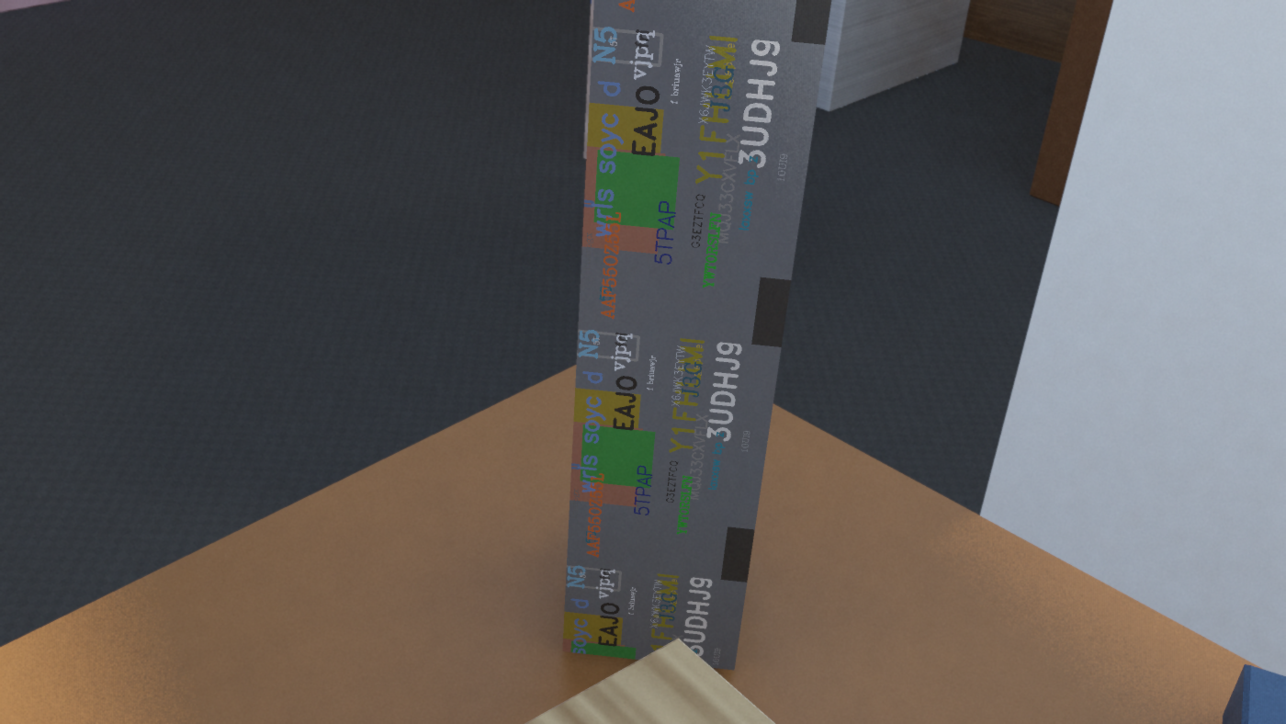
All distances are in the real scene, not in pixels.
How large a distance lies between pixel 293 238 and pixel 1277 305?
1.626m

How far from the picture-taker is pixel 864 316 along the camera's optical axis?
1.928m

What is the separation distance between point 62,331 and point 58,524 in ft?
1.358

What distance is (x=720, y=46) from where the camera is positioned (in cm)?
22.6

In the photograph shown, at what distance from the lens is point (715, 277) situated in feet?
0.820

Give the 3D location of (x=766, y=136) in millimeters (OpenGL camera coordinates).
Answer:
(22, 40, -234)

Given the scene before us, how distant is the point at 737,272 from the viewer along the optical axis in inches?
9.80

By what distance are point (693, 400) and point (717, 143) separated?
55mm

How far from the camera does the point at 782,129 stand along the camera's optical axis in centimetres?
23.3

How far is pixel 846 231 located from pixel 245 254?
0.948m

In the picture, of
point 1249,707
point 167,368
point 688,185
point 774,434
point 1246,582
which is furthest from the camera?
point 167,368

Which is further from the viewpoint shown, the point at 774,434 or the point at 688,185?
the point at 774,434

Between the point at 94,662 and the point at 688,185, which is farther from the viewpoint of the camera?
the point at 94,662

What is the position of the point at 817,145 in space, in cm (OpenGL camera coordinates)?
(32.7, 40.4, -246.5)

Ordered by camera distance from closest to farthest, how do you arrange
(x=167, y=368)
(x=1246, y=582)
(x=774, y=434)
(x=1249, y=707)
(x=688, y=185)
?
(x=688, y=185) < (x=1249, y=707) < (x=774, y=434) < (x=1246, y=582) < (x=167, y=368)

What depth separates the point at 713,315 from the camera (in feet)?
0.834

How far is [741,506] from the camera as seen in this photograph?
27.8 centimetres

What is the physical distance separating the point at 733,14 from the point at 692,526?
0.111 m

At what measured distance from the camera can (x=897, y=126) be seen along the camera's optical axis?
2.576 metres

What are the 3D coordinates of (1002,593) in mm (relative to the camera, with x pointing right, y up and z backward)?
(91, -59, -333)

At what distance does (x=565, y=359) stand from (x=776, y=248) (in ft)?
5.029

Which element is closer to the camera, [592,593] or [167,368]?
[592,593]

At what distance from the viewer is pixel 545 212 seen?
2.147 meters
